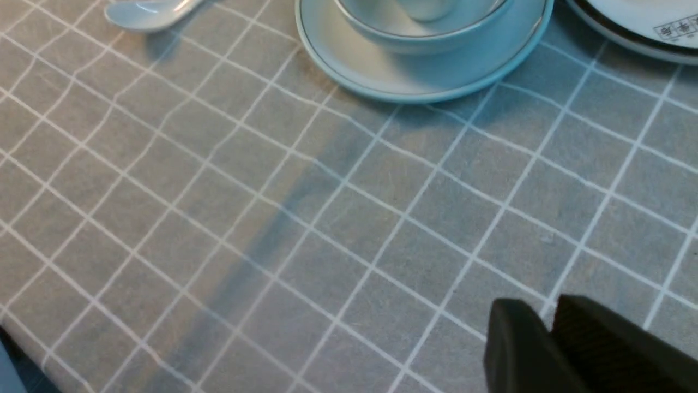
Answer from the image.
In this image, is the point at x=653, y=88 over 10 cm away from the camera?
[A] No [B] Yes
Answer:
B
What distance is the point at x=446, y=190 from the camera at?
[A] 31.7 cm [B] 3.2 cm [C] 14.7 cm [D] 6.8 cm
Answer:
A
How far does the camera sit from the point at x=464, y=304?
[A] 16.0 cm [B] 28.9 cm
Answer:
B
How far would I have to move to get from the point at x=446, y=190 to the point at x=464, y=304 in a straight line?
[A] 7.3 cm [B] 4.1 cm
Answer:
A
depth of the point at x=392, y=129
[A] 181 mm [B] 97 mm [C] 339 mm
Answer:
C
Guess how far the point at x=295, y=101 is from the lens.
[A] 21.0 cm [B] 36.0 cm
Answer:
B
